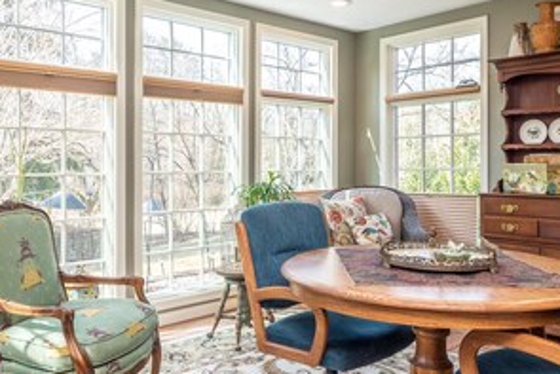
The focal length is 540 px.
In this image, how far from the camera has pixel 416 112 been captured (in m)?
5.12

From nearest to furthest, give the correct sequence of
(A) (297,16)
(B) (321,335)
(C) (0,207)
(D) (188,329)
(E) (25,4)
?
(B) (321,335) → (C) (0,207) → (E) (25,4) → (D) (188,329) → (A) (297,16)

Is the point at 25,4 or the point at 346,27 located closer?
the point at 25,4

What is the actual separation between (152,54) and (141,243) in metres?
1.42

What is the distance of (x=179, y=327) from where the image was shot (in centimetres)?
405

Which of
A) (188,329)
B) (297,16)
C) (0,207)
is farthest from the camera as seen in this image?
(297,16)

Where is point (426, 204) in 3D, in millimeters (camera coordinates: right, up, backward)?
(1282, -143, -4887)

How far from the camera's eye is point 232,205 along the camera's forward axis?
4.53m

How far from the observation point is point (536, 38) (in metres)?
4.03

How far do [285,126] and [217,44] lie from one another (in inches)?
40.6

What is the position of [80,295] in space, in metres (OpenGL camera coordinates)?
(-1.25, -0.67, -3.34)

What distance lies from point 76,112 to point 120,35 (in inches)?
24.8

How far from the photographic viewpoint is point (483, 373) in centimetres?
191

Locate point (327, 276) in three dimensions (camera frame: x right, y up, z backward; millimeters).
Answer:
(173, -333, -2068)

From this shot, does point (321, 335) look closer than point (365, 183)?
Yes

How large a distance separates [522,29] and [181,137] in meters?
2.71

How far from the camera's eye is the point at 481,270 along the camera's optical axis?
6.95 ft

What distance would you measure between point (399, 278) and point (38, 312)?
1440 mm

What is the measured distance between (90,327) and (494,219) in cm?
292

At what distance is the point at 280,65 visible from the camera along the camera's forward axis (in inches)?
194

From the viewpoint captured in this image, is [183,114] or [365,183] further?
[365,183]

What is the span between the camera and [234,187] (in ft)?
15.0

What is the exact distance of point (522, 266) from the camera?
2.24 m
